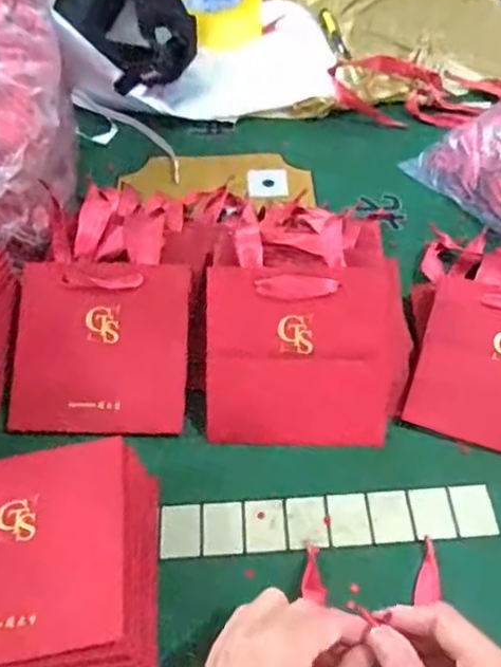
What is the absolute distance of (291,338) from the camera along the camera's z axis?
478 mm

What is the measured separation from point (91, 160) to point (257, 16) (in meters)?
0.330

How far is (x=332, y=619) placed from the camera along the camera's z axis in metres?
0.348

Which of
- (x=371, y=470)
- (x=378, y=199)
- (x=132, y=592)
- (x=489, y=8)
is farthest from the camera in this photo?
(x=489, y=8)

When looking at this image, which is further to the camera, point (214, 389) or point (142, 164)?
point (142, 164)

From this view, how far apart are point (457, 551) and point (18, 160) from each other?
1.419 ft

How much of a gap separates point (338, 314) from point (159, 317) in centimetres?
14.7

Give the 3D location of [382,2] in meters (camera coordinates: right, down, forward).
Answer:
(0.185, -0.465, 0.870)

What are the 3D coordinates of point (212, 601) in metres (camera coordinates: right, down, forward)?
(-0.026, 0.186, 0.419)

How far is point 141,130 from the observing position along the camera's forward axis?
0.724 m

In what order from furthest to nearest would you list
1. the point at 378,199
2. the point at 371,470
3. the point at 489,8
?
the point at 489,8 → the point at 378,199 → the point at 371,470

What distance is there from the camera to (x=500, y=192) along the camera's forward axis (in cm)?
60.5

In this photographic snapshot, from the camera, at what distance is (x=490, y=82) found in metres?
0.795

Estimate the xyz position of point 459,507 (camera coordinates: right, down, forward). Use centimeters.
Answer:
(15.5, 13.0, 44.5)

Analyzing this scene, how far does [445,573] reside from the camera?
16.52 inches

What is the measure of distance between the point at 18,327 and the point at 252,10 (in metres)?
0.570

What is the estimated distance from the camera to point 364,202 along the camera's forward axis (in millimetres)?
654

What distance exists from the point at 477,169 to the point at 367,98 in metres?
0.197

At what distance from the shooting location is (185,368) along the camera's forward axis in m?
0.505

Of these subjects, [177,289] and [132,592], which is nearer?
[132,592]

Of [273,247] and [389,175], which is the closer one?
[273,247]

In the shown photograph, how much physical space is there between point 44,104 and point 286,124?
1.039 ft

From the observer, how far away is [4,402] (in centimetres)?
50.5
